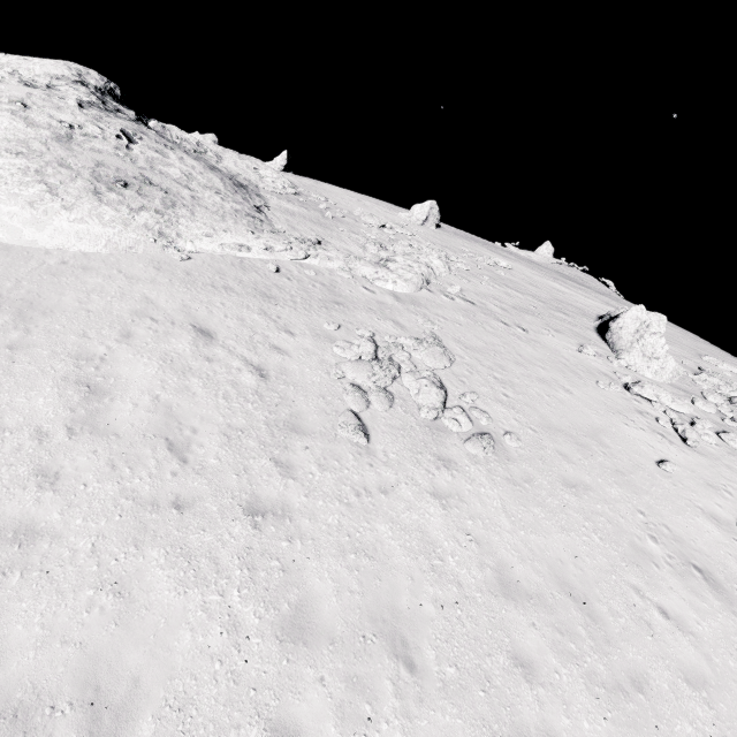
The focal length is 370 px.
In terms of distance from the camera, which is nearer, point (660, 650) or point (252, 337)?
point (660, 650)

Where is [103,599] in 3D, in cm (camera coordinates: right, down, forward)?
(-402, 350, 558)

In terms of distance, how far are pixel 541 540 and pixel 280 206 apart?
23864 millimetres

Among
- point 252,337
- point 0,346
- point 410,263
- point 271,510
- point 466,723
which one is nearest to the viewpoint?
point 466,723

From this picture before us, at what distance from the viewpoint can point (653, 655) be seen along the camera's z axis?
24.2ft

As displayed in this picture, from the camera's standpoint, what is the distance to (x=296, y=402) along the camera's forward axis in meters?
9.83

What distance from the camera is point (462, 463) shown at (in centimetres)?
985

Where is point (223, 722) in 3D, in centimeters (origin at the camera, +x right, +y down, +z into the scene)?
(-196, 481, 501)

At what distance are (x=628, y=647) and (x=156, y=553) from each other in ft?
30.1

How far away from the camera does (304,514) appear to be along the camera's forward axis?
7512 mm

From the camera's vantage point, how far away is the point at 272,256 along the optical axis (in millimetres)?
16719

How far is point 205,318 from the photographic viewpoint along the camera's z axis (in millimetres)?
11562

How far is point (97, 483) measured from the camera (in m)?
6.82

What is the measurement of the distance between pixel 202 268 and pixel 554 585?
14.6 meters

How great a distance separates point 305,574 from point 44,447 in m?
5.54

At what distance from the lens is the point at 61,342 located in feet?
29.9

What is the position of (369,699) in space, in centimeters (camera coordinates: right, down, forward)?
(1, 505, 562)

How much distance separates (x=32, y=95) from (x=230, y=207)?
8.71 m

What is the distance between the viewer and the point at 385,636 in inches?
248

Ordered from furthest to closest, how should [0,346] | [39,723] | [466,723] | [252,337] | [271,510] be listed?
[252,337], [0,346], [271,510], [466,723], [39,723]

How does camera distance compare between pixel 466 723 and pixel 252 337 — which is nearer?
pixel 466 723

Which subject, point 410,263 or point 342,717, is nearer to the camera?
point 342,717

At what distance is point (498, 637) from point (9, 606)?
7.81 metres
